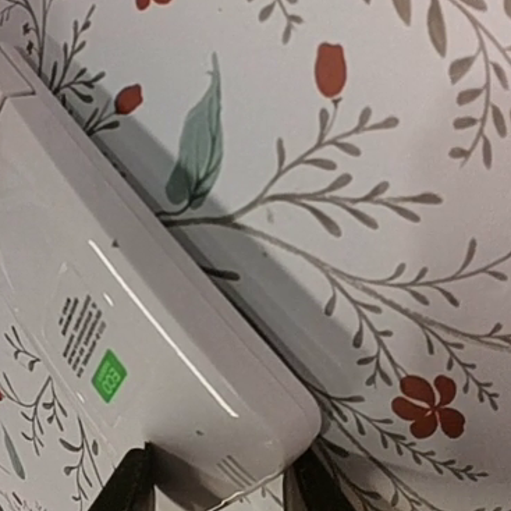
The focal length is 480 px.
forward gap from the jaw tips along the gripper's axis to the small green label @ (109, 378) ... 1.1 cm
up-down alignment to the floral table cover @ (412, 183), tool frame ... up 6.3 cm
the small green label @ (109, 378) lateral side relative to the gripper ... left
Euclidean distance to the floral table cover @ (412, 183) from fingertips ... 7.0 cm
